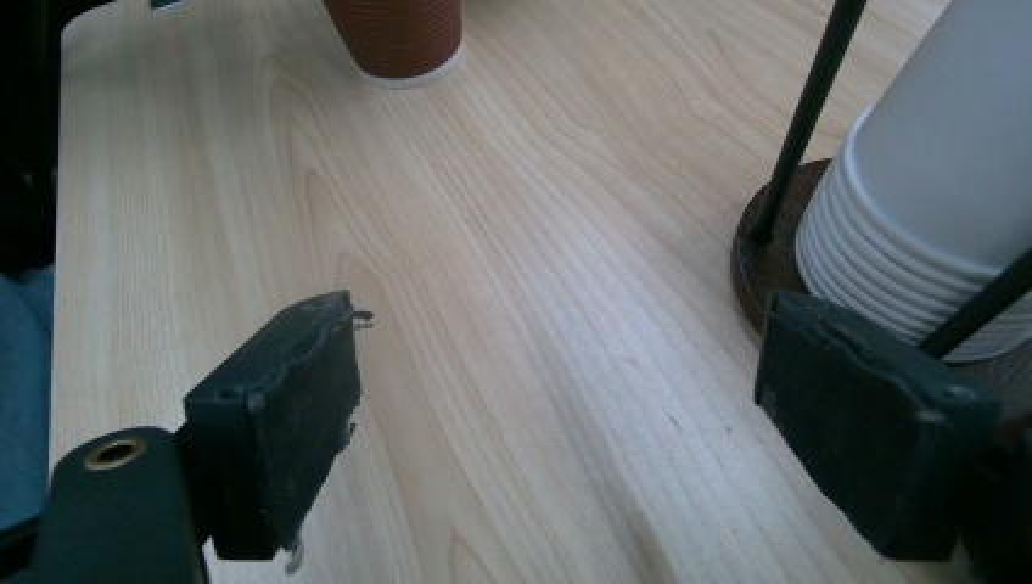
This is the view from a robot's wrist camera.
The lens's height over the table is 17.7 cm.
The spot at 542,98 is 0.0 cm above the table.
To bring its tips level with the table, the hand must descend 7.8 cm.
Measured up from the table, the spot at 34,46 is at 2.4 cm.
